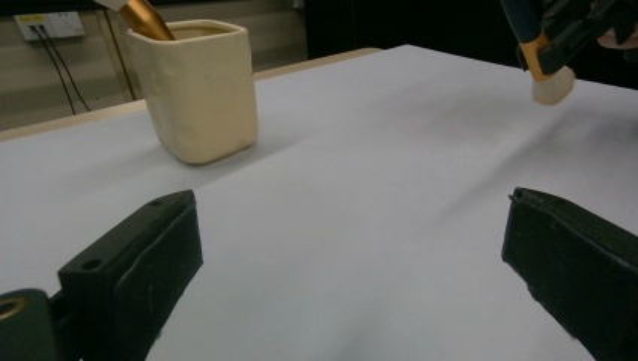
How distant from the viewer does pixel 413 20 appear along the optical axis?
1227 mm

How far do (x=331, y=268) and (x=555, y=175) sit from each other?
0.755 feet

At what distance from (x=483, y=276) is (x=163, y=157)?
0.286 meters

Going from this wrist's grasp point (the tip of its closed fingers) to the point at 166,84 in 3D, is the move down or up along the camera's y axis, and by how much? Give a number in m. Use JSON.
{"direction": "up", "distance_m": 0.081}

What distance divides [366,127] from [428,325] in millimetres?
240

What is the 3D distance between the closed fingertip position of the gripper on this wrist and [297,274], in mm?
101

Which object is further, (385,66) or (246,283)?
(385,66)

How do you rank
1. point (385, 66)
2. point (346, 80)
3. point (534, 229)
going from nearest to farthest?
point (534, 229), point (346, 80), point (385, 66)

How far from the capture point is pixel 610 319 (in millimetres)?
64

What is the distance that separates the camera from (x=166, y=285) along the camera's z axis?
0.244ft

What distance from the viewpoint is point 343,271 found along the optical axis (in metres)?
0.201

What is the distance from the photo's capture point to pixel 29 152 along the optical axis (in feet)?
1.040

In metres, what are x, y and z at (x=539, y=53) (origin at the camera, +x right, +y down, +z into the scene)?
(0.181, -0.105, 0.266)

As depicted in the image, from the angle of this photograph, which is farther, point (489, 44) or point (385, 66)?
point (489, 44)

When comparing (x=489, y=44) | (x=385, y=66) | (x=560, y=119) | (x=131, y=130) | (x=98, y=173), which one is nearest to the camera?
(x=98, y=173)

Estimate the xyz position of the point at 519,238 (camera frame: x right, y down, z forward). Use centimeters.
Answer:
(5.3, 1.5, 8.7)

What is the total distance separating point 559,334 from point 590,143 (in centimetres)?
26.2

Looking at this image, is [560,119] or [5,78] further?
[5,78]

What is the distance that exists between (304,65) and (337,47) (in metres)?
0.960

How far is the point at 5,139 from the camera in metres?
0.385

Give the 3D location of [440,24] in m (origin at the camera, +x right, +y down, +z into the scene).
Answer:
(0.422, -0.546, 1.135)

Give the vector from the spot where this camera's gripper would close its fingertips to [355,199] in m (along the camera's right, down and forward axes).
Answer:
(0.019, 0.007, 0.147)

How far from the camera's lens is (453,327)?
17.2cm

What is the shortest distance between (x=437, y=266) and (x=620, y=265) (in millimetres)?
150

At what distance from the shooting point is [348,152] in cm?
32.2

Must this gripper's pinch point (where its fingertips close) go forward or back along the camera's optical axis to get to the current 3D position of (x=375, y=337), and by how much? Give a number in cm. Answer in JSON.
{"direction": "forward", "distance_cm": 5.3}

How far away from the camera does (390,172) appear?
0.963 ft
